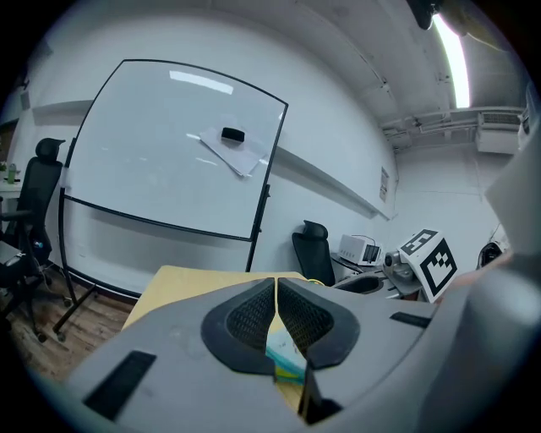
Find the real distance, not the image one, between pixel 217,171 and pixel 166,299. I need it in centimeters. About 53.7 cm.
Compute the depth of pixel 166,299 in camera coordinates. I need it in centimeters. 23.4 cm from the camera.
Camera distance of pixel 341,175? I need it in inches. Depth: 45.6 in.
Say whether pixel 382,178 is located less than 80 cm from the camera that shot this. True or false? false
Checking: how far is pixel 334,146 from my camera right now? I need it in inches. Around 42.5 in.
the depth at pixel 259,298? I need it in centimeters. Estimated at 8.5 cm.
